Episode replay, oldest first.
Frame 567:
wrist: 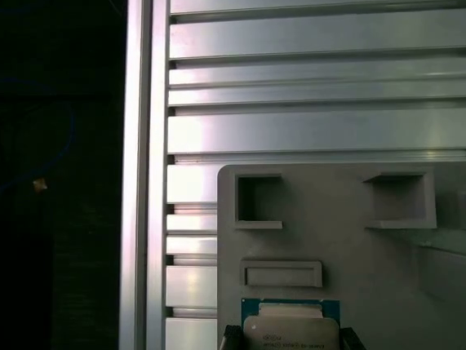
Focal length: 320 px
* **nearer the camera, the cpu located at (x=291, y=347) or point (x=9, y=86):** cpu located at (x=291, y=347)
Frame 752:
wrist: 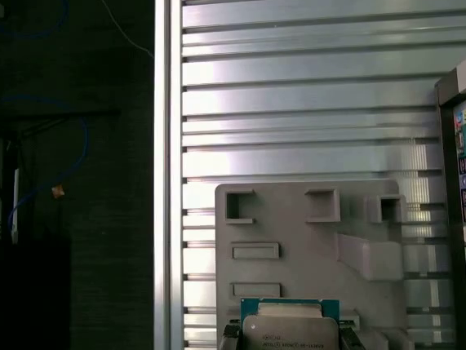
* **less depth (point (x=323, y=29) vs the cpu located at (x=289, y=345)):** cpu located at (x=289, y=345)
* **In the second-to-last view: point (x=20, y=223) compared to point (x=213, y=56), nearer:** point (x=213, y=56)
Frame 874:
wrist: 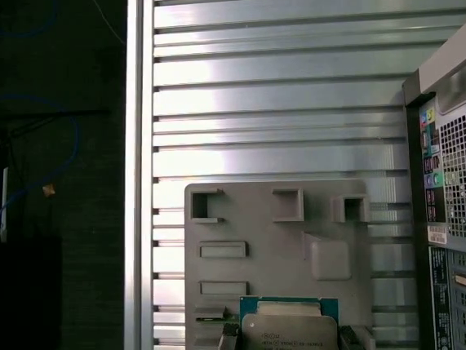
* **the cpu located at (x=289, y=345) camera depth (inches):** 5.9
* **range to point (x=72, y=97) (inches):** 55.7
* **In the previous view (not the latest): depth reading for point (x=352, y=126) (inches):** 15.5
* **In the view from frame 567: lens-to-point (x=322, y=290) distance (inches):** 9.2
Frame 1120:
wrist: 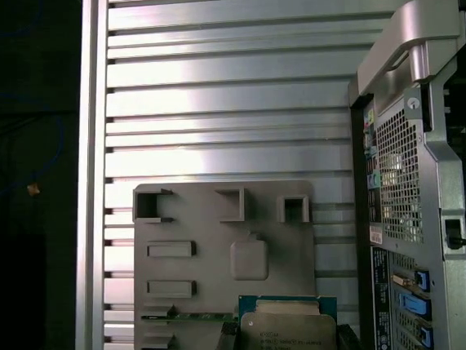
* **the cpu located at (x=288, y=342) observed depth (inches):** 5.4
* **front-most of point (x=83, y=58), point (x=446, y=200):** point (x=446, y=200)
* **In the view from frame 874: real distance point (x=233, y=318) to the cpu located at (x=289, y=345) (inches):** 9.5
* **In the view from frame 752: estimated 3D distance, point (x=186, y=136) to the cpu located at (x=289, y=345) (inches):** 12.0
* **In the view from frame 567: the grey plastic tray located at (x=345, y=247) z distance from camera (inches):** 9.3
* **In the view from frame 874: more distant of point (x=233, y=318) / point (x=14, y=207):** point (x=14, y=207)
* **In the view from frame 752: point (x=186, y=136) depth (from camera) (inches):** 16.2
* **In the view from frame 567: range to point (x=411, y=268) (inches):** 9.2
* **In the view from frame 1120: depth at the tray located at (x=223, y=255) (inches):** 15.0
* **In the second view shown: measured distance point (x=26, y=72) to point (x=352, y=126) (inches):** 61.2
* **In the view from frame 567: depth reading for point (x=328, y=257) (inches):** 9.3
